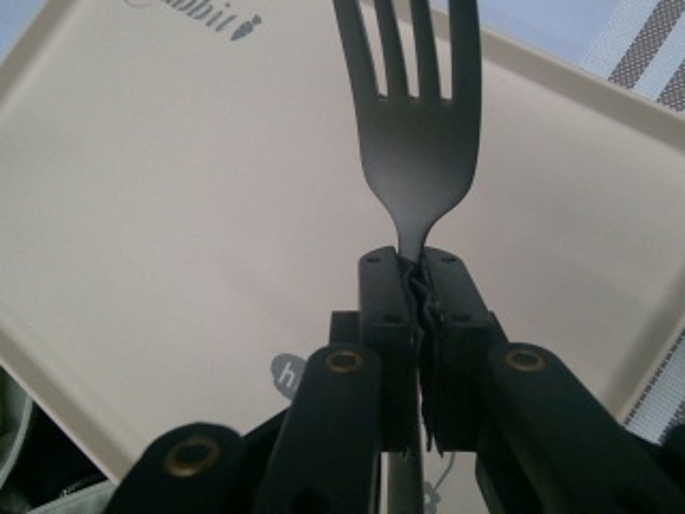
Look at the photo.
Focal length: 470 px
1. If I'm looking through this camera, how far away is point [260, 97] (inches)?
Approximately 9.8in.
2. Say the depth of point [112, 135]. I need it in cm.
Its depth is about 27.1cm.
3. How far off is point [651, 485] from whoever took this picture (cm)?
About 4.5cm from the camera.
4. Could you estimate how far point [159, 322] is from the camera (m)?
It's about 0.239m away.
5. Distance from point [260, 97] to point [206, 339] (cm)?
That's roughly 12.8cm.
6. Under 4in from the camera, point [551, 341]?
No.
